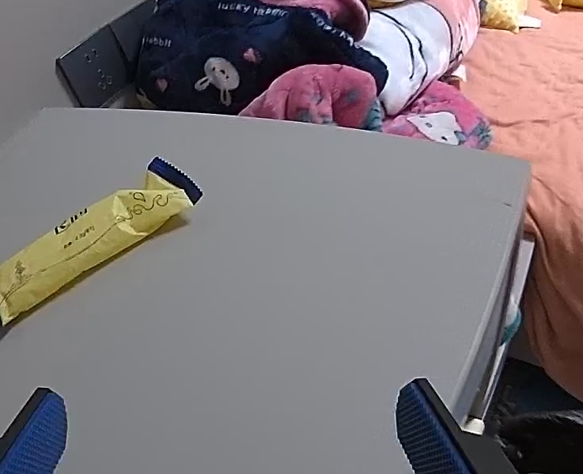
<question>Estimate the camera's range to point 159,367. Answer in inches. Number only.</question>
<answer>8.2</answer>
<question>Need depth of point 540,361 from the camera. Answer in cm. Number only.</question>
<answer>69.4</answer>
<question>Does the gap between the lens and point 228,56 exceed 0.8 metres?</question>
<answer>no</answer>
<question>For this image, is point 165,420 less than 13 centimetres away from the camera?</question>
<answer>no</answer>
